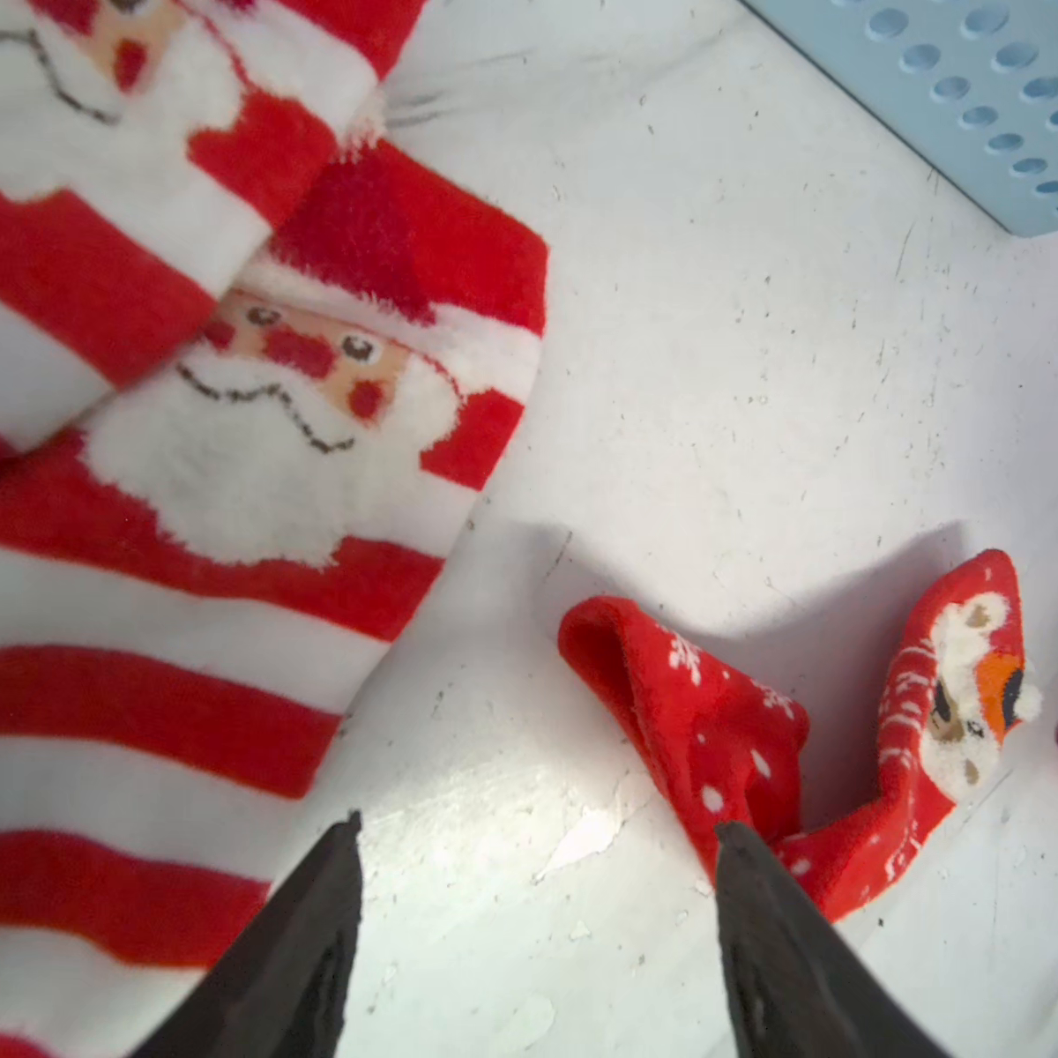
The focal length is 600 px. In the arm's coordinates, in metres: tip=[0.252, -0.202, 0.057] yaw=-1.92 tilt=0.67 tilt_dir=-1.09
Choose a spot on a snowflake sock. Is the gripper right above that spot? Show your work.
Snowflake sock: pixel (715, 733)
Going straight down, the gripper lands at: (463, 768)
Error right in the picture: about 0.059 m
Error up in the picture: about 0.002 m
Picture right, in the arm's axes = (cos(yaw), sin(yaw)) = (cos(-1.92), sin(-1.92)) = (-0.342, -0.940)
Picture up, in the arm's axes = (-sin(yaw), cos(yaw)) = (0.940, -0.342)
Move = error right * picture right + error up * picture up = 0.059 * (-0.342, -0.940) + 0.002 * (0.940, -0.342) = (-0.018, -0.056) m
Target = tip + move = (0.252, -0.202) + (-0.018, -0.056) = (0.234, -0.258) m
Length of the move = sqrt((-0.018)^2 + (-0.056)^2) = 0.059 m
Lined up (within 0.02 m)? 0.059 >= 0.02, so no
